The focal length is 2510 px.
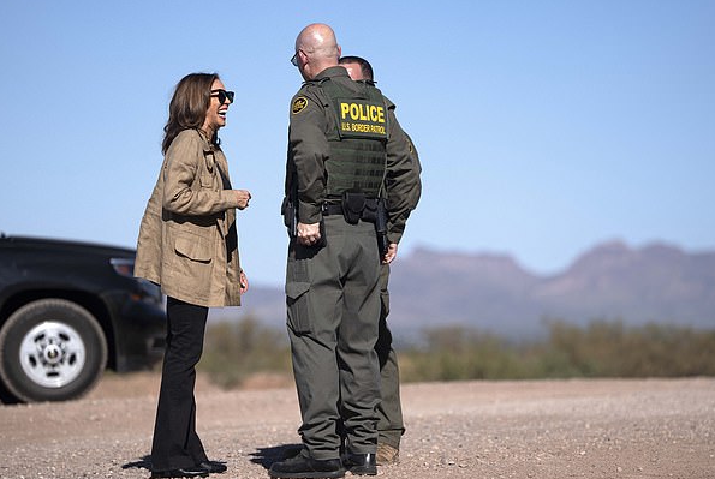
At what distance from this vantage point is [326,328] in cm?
1319

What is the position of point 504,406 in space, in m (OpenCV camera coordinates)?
(1.40, 1.60, 24.02)

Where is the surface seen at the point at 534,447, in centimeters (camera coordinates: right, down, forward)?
(111, 131, 1580)

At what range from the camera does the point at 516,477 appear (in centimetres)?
1320

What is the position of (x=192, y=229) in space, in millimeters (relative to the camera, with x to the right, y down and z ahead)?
(-878, -51, 13396)

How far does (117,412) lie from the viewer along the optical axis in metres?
23.1

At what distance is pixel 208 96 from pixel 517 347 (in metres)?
42.7

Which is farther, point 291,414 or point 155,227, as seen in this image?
point 291,414

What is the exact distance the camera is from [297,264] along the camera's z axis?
1330 centimetres

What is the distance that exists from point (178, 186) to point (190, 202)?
4.5 inches

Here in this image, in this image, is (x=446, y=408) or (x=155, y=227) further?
(x=446, y=408)

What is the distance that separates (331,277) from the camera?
1319cm

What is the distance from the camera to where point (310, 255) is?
13.2 m

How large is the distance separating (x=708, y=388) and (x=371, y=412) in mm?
15599

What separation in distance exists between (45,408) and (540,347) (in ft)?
100

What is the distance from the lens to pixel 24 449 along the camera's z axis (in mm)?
17491

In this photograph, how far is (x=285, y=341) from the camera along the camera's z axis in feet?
178

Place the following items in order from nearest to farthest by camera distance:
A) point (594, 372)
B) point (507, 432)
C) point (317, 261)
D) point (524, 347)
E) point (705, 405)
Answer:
point (317, 261) < point (507, 432) < point (705, 405) < point (594, 372) < point (524, 347)

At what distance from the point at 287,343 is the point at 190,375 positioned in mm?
39004

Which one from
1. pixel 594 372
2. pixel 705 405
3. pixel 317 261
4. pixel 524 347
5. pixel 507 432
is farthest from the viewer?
pixel 524 347

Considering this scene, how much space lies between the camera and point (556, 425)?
1924 cm

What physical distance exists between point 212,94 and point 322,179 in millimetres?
997

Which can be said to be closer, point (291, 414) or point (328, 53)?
point (328, 53)
